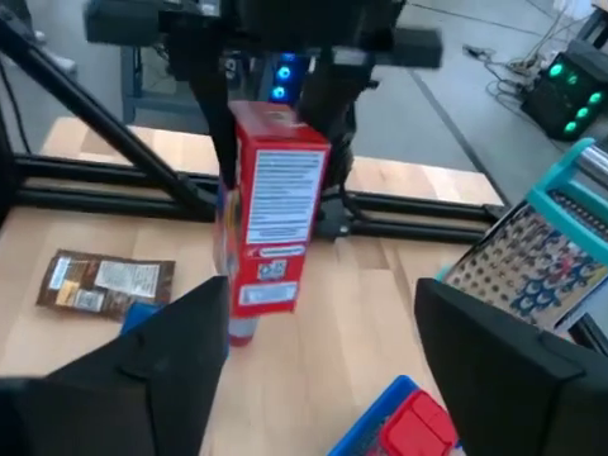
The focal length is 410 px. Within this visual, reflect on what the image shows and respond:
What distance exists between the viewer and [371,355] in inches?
18.13

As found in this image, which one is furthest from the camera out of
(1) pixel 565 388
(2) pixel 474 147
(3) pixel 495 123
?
(3) pixel 495 123

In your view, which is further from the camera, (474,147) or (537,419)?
(474,147)

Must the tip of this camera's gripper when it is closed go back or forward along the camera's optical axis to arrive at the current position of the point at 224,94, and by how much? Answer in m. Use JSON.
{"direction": "forward", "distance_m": 0.103}

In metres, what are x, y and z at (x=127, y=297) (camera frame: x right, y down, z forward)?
(-0.184, 0.072, 0.422)

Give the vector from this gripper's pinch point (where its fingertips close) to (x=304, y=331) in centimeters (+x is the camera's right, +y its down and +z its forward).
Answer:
(-0.6, 9.6, 34.8)

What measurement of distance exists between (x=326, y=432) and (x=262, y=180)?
282 millimetres

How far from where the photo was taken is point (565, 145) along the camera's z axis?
3.211 meters

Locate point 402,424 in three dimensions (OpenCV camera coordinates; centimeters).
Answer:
(7.7, 15.4, 32.4)

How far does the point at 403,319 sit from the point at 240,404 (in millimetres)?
225

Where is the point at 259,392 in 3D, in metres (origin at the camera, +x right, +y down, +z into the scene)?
(-0.044, 0.159, 0.398)

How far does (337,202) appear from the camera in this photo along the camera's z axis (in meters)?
0.564

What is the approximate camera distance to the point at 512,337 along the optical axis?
73 mm

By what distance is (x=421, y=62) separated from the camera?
22.2 centimetres

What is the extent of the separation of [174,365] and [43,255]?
45.2 cm

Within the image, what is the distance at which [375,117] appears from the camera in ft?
8.804

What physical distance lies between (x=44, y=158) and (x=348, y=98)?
443 mm

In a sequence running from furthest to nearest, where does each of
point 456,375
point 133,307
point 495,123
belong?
1. point 495,123
2. point 133,307
3. point 456,375

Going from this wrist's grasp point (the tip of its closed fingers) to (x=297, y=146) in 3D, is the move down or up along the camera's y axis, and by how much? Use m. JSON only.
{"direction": "up", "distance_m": 0.060}

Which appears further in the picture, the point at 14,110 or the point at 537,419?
the point at 14,110

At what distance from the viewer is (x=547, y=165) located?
2882 mm

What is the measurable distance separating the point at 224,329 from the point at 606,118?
4.097m

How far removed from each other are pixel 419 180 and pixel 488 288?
0.939ft

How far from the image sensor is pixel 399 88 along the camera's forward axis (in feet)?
10.238

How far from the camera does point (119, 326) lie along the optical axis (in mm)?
404

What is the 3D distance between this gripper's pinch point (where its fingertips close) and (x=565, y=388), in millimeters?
59

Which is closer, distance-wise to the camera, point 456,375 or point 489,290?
point 456,375
